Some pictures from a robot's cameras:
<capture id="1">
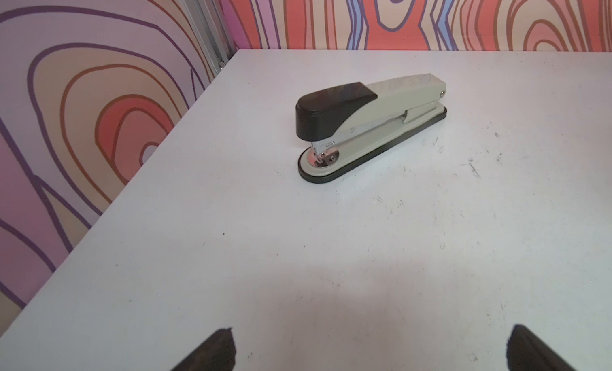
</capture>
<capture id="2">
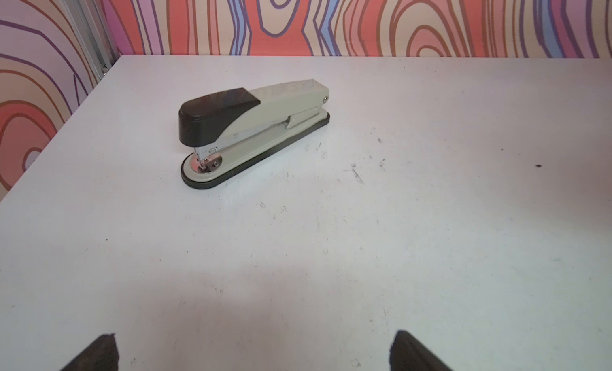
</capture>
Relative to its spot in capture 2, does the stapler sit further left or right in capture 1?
Right.
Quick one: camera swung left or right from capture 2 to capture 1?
Left.
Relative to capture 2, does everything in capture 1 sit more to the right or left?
Right.
